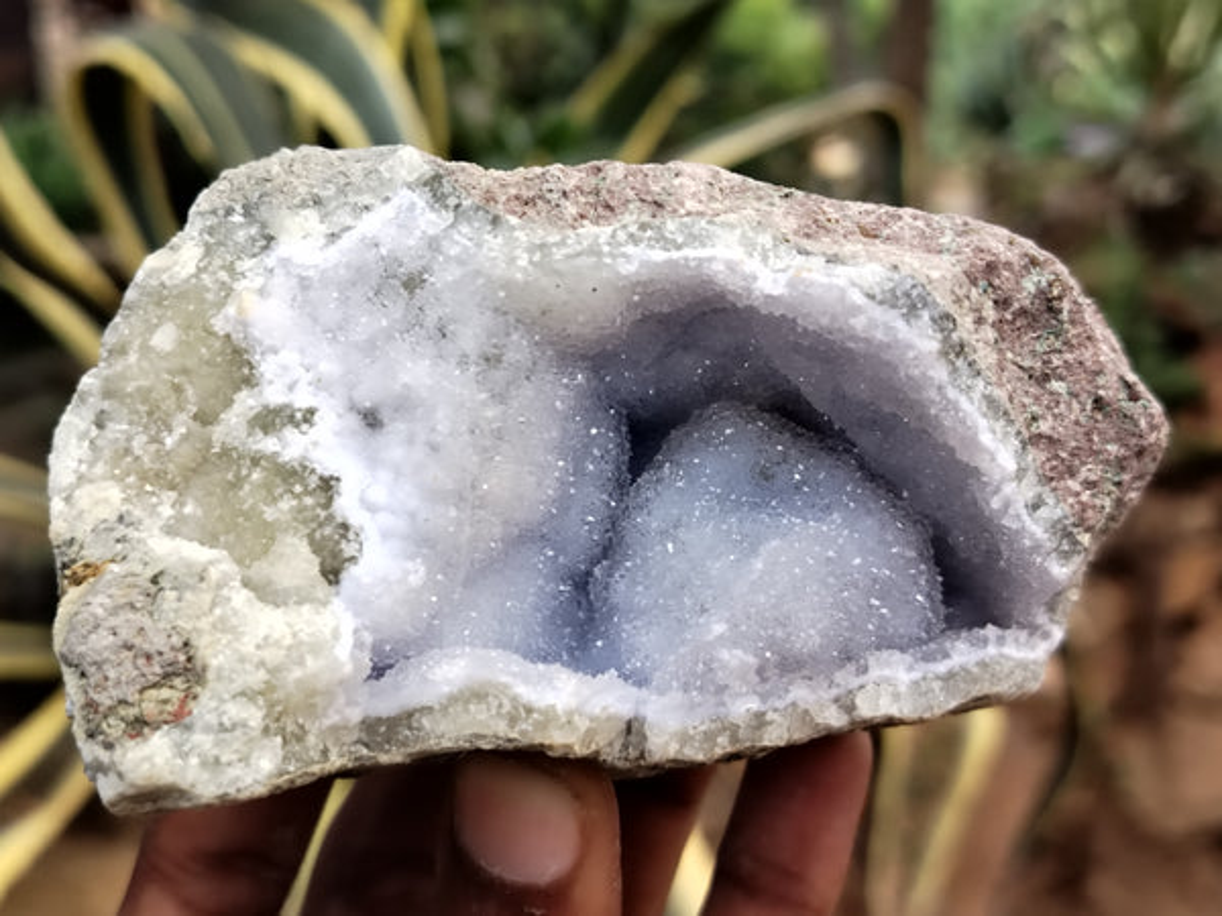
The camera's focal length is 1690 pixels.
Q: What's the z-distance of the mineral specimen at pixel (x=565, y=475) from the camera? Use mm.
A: Approx. 193 mm
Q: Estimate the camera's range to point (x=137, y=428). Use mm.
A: Approx. 180 mm
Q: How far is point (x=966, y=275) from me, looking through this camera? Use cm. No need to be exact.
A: Approx. 19 cm
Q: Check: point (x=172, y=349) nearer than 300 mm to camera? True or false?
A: True
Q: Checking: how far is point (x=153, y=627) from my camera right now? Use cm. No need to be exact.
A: Approx. 17 cm
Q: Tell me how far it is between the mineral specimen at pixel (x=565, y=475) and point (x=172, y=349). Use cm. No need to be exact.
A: Approx. 5 cm
